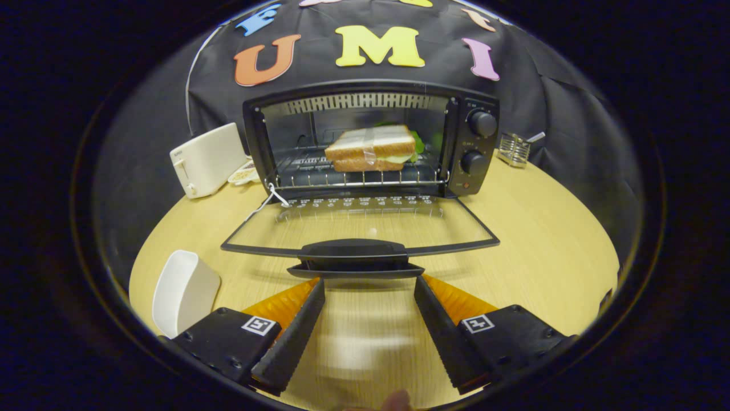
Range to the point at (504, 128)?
62.2 cm
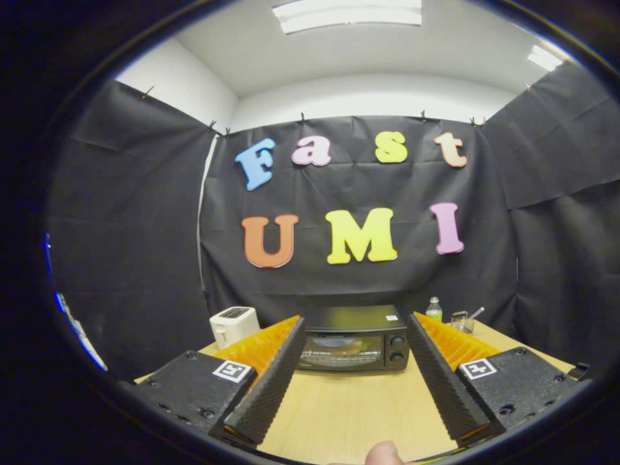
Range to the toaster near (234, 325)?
63.8 cm
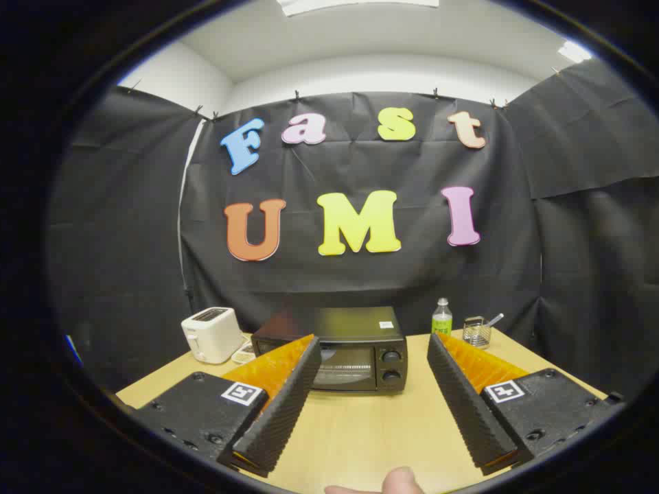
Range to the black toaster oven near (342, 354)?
39.8 cm
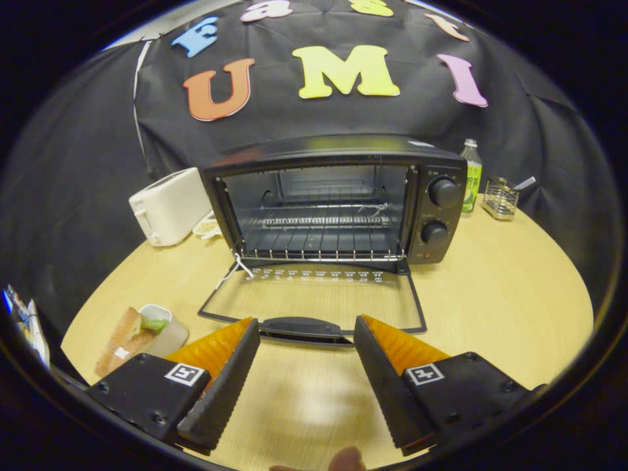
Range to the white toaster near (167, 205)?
40.6 cm
